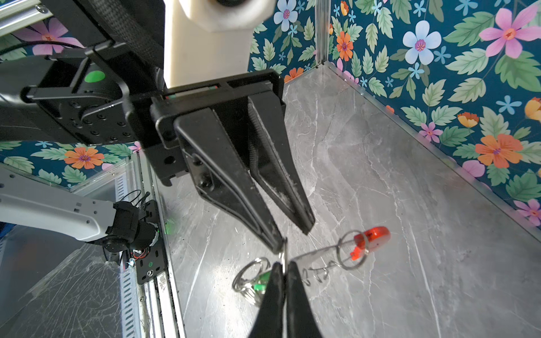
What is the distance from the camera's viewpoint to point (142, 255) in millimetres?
480

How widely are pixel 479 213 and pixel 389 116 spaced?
0.307m

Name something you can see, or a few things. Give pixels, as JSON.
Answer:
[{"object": "green key", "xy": [260, 282]}]

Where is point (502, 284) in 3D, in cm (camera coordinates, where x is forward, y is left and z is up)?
(35.3, -40.8, -21.4)

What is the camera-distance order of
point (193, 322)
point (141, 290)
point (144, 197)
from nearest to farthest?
point (193, 322), point (141, 290), point (144, 197)

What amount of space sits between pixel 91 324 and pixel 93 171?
0.434 metres

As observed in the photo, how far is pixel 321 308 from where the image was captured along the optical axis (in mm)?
381

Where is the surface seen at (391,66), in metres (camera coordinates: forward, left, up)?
(0.531, -0.301, 0.254)

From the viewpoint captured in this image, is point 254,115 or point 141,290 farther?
point 141,290

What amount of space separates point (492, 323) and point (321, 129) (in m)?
0.508

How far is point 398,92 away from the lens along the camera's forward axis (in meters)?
0.552

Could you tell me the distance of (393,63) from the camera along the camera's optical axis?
0.523 metres

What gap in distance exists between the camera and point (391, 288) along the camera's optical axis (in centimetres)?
37.8

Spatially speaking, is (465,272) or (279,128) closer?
(279,128)

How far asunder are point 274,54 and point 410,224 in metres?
0.646

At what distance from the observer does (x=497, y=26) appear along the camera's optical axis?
320mm

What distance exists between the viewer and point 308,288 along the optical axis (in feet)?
1.314

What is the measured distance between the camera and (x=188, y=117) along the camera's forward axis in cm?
9.8
